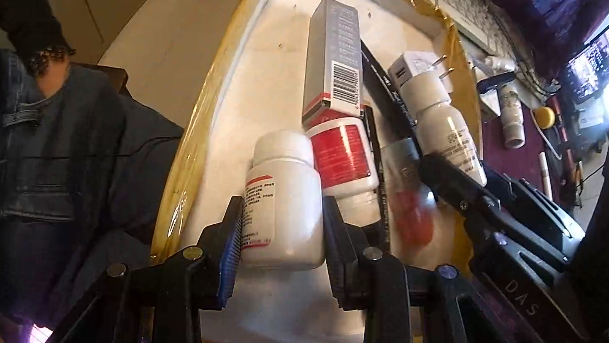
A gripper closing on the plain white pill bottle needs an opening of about 33 mm.
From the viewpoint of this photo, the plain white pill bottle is 97 mm away.
